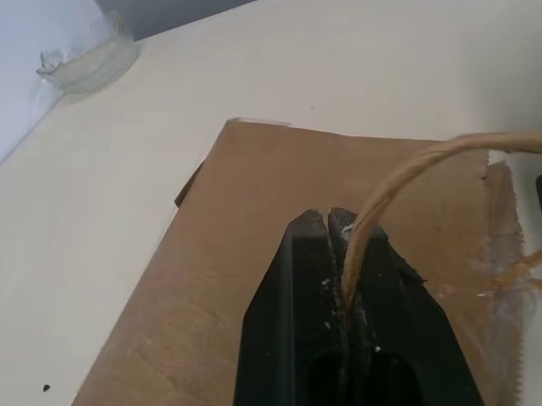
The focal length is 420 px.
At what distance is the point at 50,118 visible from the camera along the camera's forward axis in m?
0.71

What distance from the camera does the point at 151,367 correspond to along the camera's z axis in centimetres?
13.5

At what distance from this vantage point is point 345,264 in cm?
6.7

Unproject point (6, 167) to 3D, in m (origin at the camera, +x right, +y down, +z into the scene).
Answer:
(-0.397, -0.054, 0.645)

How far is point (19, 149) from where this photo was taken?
0.67m

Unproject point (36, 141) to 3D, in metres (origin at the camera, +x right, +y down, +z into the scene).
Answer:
(-0.366, -0.097, 0.667)

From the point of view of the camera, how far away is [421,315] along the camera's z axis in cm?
6.1

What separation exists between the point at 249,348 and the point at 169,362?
3.24 inches

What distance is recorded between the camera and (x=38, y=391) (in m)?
0.30

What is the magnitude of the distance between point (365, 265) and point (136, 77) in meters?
0.67

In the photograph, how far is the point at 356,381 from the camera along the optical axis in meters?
0.06

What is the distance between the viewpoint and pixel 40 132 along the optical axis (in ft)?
2.24

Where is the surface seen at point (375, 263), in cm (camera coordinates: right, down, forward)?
(1.7, 1.0, 6.7)

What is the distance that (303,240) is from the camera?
0.246 feet

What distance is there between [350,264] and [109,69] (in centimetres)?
70.1
